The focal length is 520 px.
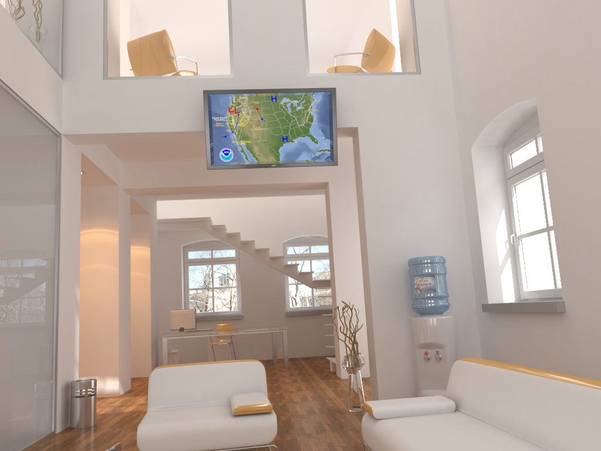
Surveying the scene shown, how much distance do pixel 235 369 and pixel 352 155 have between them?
4821mm

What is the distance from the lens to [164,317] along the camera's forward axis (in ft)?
37.5

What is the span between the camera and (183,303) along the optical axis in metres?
11.7

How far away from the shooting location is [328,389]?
675cm

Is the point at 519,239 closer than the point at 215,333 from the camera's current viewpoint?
Yes

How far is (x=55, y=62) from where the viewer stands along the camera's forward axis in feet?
17.8

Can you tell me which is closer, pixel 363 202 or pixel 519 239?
pixel 519 239

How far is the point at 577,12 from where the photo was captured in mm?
3614

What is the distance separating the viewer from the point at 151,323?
31.4 ft

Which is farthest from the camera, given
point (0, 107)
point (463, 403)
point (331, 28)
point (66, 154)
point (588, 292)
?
point (331, 28)

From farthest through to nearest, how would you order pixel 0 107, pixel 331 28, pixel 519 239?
pixel 331 28 → pixel 519 239 → pixel 0 107

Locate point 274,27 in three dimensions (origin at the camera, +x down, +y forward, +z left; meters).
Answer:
(-2.23, 5.85, 0.29)

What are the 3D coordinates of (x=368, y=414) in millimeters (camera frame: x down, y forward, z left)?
(1232, 3399, -447)

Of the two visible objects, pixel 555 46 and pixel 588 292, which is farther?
pixel 555 46

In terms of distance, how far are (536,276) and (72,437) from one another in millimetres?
4744

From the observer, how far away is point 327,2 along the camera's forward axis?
5.98m

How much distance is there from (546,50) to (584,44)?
464mm

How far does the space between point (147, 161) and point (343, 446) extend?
17.9 feet

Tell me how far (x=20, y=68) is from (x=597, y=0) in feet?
14.9

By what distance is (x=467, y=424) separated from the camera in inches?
113

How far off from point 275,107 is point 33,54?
7.63 feet

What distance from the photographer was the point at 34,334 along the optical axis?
4.63 metres

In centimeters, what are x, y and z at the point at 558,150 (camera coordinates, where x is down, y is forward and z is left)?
(-56, 391, -194)
